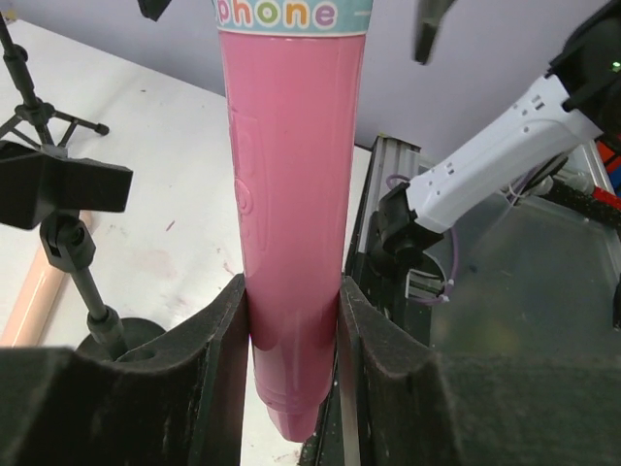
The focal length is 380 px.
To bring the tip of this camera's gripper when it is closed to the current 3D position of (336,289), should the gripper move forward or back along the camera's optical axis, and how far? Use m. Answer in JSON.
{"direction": "back", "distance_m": 0.023}

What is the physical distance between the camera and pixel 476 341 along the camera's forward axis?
0.56m

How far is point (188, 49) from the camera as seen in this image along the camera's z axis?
2.310ft

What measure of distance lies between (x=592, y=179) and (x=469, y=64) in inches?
17.59

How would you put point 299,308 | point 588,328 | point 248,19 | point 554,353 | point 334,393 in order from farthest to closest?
point 588,328, point 554,353, point 334,393, point 299,308, point 248,19

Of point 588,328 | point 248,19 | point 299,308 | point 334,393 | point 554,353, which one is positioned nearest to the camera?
point 248,19

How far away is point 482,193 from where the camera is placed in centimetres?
41.2

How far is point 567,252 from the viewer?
720mm

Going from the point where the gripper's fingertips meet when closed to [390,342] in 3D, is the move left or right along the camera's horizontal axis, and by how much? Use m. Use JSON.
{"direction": "right", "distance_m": 0.023}

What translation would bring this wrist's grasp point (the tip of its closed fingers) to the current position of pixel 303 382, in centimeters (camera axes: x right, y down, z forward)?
(0.3, 3.5, -0.9)

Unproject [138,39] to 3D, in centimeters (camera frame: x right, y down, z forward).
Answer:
(-33.1, -37.5, 71.1)

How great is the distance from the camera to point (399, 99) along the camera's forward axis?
0.70 metres

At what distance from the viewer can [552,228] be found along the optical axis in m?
0.75

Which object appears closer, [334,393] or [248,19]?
[248,19]

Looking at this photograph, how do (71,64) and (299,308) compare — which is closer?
(299,308)

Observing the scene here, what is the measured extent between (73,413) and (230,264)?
0.50 meters

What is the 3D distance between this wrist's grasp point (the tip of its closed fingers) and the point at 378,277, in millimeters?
435

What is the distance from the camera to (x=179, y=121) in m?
0.66

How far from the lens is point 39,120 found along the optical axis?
0.48 metres

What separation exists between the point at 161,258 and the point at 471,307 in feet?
1.53

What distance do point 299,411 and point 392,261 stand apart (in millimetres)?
397

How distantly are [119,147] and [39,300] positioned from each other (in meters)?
0.28

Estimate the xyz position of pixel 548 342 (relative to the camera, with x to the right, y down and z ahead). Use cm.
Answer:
(37.1, 16.5, 59.2)

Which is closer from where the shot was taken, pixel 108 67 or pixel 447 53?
pixel 447 53

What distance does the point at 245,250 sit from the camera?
0.12 metres

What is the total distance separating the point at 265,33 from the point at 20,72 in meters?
0.50

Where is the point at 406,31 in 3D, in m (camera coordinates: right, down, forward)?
(0.150, -0.331, 0.606)
